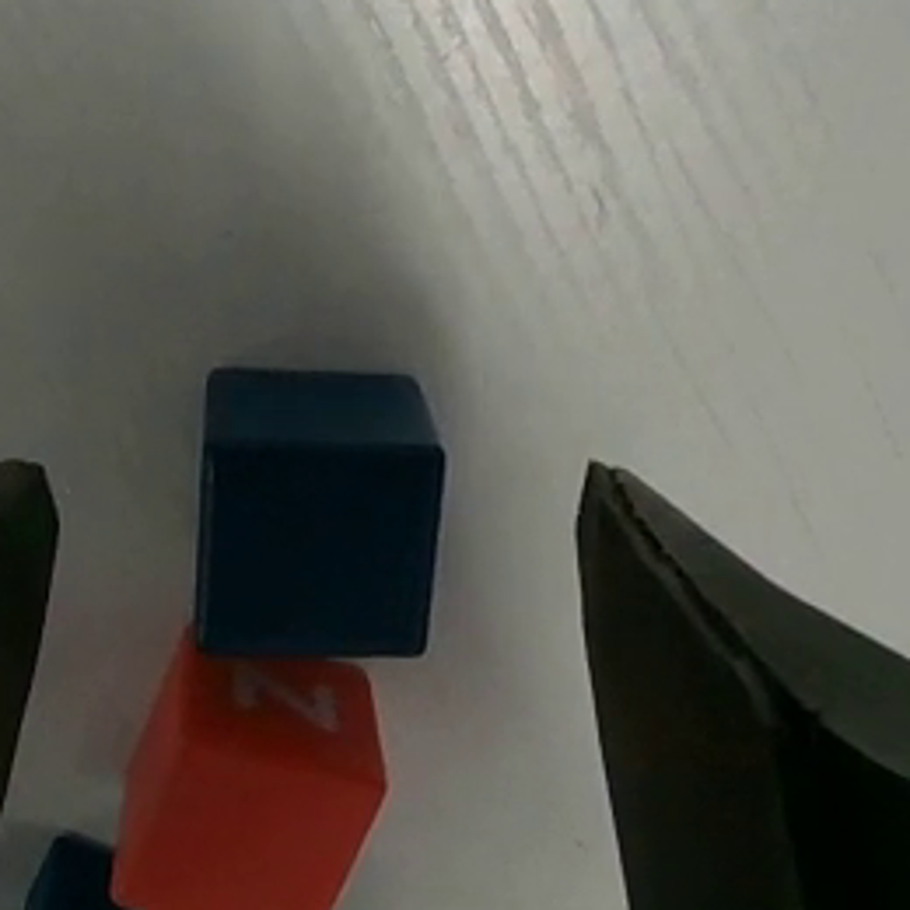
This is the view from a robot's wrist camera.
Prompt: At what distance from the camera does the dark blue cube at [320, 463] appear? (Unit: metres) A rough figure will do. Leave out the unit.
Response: 0.17

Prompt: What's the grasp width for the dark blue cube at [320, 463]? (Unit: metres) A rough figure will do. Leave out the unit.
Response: 0.03

